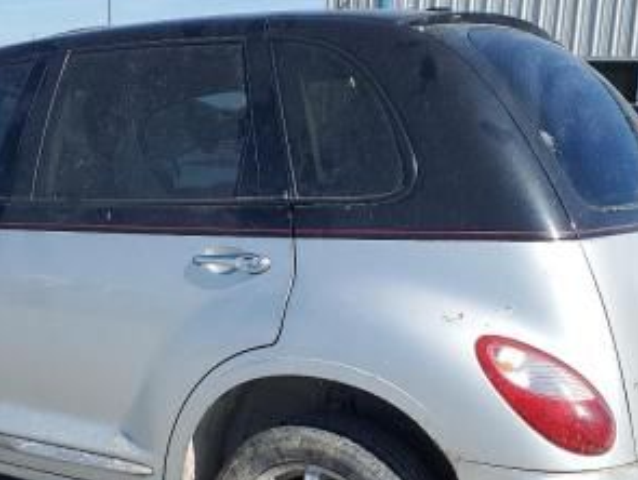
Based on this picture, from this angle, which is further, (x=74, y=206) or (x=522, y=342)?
(x=74, y=206)

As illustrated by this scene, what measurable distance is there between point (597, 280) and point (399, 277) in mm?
502

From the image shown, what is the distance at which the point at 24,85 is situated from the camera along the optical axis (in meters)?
3.73

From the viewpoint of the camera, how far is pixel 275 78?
327cm

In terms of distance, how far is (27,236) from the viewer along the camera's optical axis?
3517mm

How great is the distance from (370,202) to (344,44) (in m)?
0.50

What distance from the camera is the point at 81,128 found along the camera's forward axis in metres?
3.58

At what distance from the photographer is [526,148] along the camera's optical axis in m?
2.96

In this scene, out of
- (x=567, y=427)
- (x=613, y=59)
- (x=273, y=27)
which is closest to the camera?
(x=567, y=427)

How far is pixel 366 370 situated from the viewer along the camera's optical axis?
9.44 feet

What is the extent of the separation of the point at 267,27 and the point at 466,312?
1120 mm

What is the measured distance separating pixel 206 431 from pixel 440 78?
1.23 metres

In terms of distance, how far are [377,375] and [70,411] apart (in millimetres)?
1145

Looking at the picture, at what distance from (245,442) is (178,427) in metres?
0.22

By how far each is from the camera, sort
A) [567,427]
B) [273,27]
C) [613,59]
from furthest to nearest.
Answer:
1. [613,59]
2. [273,27]
3. [567,427]

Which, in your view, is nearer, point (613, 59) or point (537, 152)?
point (537, 152)

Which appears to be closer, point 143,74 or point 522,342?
point 522,342

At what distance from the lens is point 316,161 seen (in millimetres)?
3140

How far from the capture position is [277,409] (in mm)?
3222

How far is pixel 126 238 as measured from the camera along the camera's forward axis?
10.9ft

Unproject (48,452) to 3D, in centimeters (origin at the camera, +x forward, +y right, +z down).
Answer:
(346, -89, 70)

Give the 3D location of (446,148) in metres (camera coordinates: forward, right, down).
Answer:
(2.97, 0.34, -0.24)

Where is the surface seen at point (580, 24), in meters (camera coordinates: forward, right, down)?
(19.72, 4.48, -3.68)
